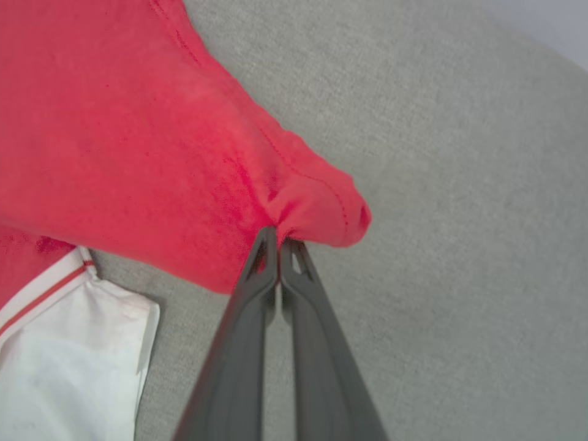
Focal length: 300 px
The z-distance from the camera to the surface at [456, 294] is 0.21 m.
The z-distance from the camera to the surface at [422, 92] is 0.22 m.
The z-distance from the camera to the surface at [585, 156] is 0.25 m.
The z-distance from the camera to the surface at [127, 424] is 0.17 m.
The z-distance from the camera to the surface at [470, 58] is 0.23 m.
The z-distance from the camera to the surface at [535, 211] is 0.23 m.
